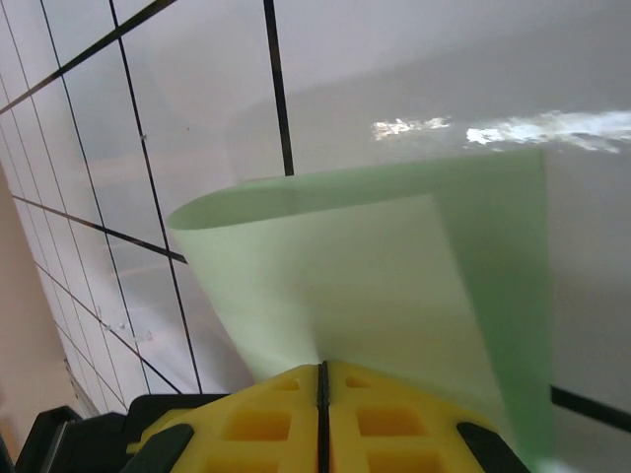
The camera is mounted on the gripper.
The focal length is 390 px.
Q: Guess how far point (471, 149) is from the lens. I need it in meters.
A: 0.073 m
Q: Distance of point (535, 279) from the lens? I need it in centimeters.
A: 7.1 cm
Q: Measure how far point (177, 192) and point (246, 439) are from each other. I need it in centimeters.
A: 12.0 cm
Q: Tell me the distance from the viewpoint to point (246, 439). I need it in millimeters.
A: 71 mm
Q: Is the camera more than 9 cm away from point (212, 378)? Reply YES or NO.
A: YES
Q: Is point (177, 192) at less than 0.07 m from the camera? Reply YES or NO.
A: NO
